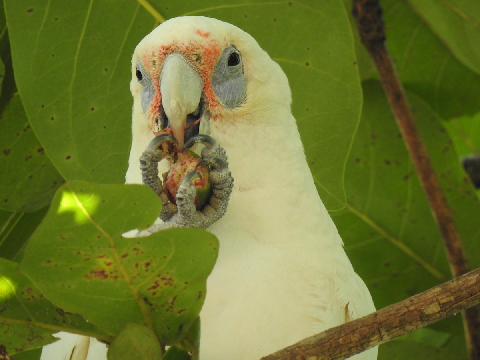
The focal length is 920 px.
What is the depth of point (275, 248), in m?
0.415
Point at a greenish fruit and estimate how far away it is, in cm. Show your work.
Pixel: (180, 173)
Endpoints: (172, 153), (205, 204)
Span in the image = √((205 − 172)² + (204 − 153)²) = 61 px
Actual span ≈ 2.6 cm
Depth = focal length × actual span ÷ span in the image = 920 × 2.6 ÷ 61 = 39.2 cm
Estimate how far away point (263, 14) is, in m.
0.458
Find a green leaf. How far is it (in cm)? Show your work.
Pixel: (120, 261)
Endpoints: (39, 227), (203, 296)
Span in the image = √((203 − 39)² + (296 − 227)²) = 178 px
Actual span ≈ 5.8 cm
Depth = focal length × actual span ÷ span in the image = 920 × 5.8 ÷ 178 = 30.0 cm
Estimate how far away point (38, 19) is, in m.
0.440
